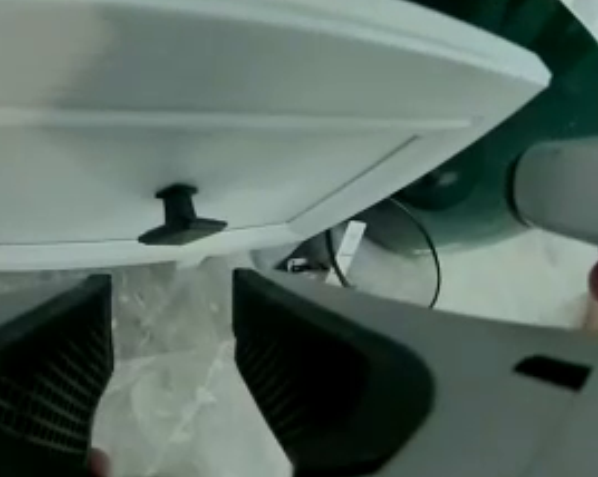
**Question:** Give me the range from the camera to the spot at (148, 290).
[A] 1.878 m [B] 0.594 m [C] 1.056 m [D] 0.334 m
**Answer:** [B]

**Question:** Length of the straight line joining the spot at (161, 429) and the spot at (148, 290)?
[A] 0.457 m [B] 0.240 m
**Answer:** [B]

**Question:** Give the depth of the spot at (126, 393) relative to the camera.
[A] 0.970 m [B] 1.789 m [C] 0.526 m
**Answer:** [C]

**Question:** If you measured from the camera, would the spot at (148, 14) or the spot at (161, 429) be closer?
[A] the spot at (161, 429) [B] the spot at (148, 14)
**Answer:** [B]

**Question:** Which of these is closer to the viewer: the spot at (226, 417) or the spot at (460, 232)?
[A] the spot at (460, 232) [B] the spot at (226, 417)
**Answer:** [B]

